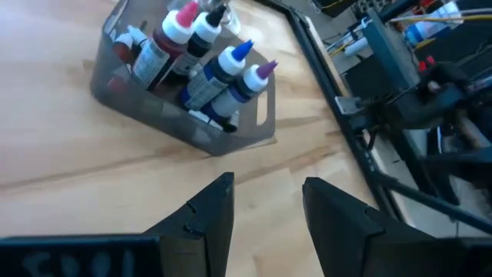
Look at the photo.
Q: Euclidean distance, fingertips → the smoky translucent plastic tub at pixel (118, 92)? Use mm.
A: 194
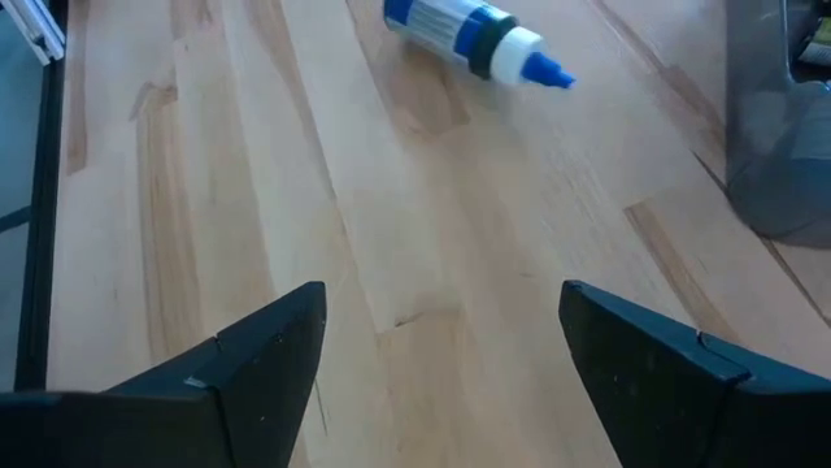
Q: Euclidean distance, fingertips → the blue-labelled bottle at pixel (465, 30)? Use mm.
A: 170
